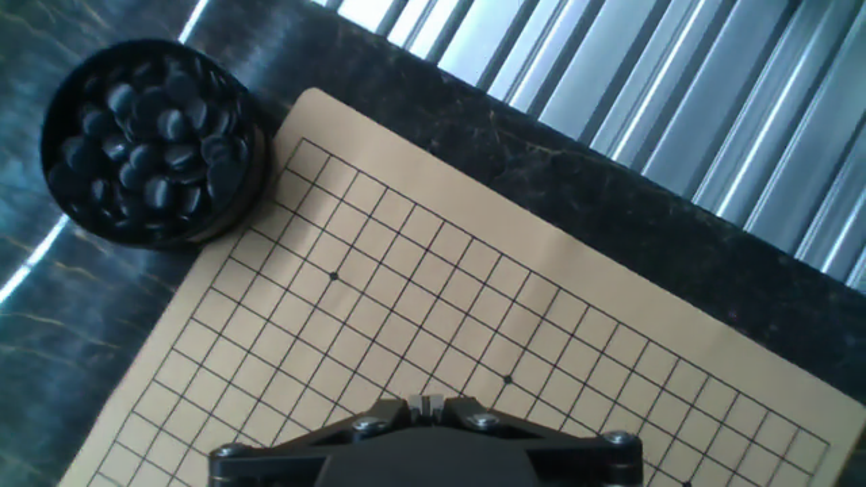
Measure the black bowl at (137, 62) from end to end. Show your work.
Real size ≈ 12.9 cm
Edge pixels: (156, 39), (156, 246)
Size in the image = 246 - 39 = 207 px
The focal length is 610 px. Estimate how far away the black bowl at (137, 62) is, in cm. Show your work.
Depth = focal length · real size / size in the image = 610 · 12.9 / 207 = 38.0 cm
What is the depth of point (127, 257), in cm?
41.7
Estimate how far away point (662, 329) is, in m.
0.411
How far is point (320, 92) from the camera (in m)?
0.424
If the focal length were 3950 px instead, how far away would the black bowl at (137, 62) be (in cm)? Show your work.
Depth = focal length · real size / size in the image = 3950 · 12.9 / 207 = 246.2 cm
